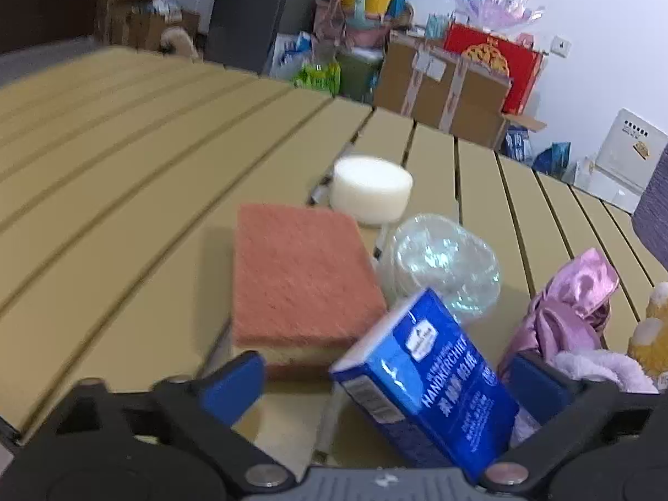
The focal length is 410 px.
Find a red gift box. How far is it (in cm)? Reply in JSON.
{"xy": [505, 56], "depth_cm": 143.9}
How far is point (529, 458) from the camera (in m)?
0.065
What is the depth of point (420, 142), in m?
0.495
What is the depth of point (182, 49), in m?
1.928
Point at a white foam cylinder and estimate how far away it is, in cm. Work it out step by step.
Position in the image: (367, 188)
Edge pixels: (331, 181), (408, 199)
Size in pixels = √((408 - 331)² + (199 - 181)²) = 79 px
Real size ≈ 6.0 cm
Distance from the camera = focal length · real size / size in pixels = 410 · 6.0 / 79 = 31.1 cm
